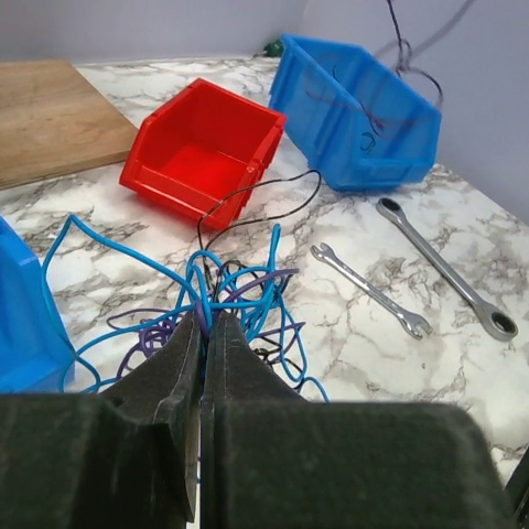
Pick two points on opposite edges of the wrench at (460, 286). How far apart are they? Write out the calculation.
Actual size: about 22.5 cm
Edges: (378, 202), (512, 338)
Size in pixels = sqrt((512 - 378)^2 + (338 - 202)^2) = 191 px
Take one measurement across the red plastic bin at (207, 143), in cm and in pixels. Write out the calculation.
Actual size: about 12.6 cm
Edges: (143, 123), (260, 177)
Size in pixels = sqrt((260 - 143)^2 + (177 - 123)^2) = 129 px
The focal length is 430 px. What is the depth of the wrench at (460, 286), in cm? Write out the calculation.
Distance = focal length * actual size / size in pixels = 430 * 22.5 / 191 = 50.7 cm
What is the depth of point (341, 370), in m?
0.38
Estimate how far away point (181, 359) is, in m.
0.10
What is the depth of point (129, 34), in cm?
66.1
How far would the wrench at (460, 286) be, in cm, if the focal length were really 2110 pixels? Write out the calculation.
Distance = focal length * actual size / size in pixels = 2110 * 22.5 / 191 = 248.6 cm
